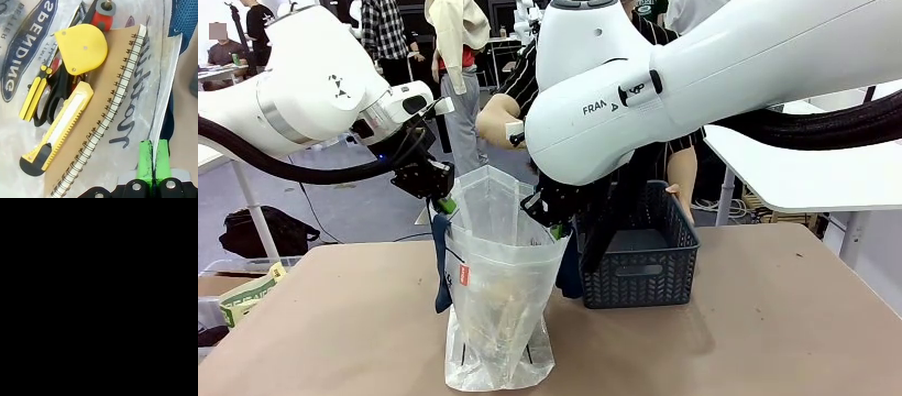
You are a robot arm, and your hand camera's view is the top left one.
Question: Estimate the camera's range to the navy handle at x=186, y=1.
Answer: 106 millimetres.

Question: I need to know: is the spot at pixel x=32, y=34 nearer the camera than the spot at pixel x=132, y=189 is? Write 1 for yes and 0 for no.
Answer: 0

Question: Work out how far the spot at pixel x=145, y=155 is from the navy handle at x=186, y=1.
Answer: 90 millimetres or so.

